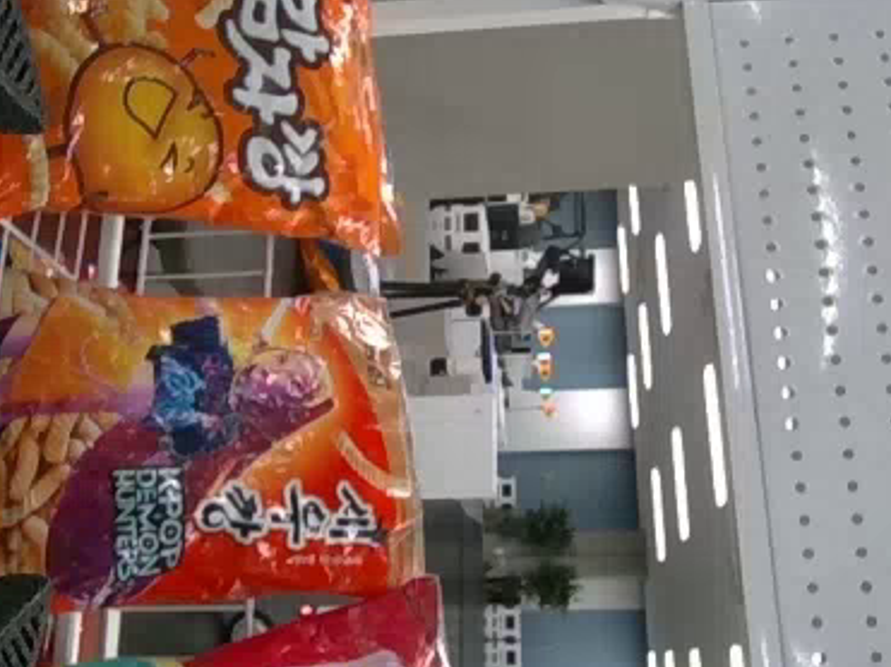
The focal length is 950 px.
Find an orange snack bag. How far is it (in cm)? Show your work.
Pixel: (183, 449)
Opposite edges: (195, 600), (200, 301)
Size in the image = √((200 - 195)² + (600 - 301)²) = 299 px
True size ≈ 14.2 cm
Distance = focal length · true size / size in the image = 950 · 14.2 / 299 = 45.1 cm
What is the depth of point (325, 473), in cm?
45.8
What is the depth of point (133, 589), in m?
0.412
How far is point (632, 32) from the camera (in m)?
1.940
